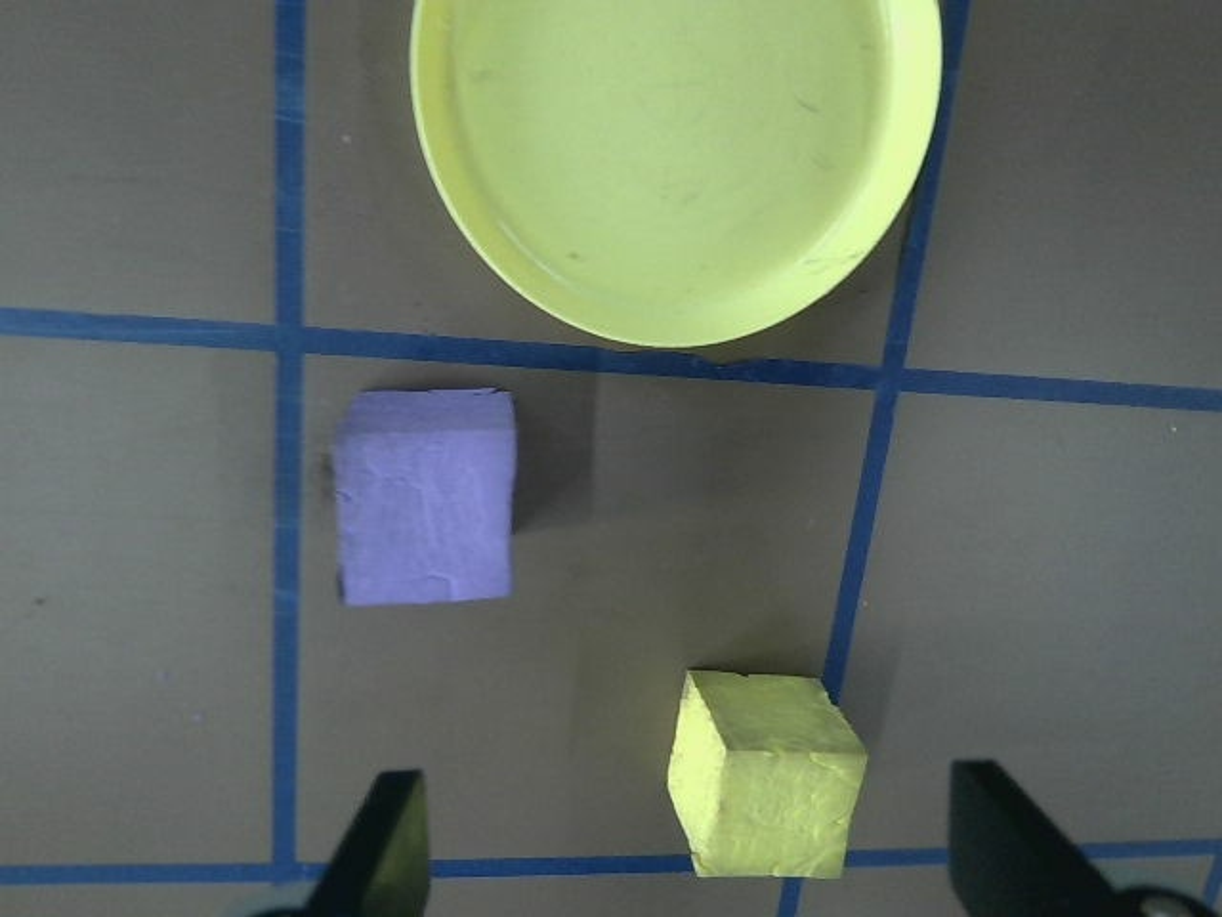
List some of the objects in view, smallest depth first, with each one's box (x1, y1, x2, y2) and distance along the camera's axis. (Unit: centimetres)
1. purple cube: [334, 390, 516, 606], 29.0 cm
2. yellow plate: [411, 0, 941, 346], 32.6 cm
3. yellow cube: [668, 671, 867, 879], 33.9 cm

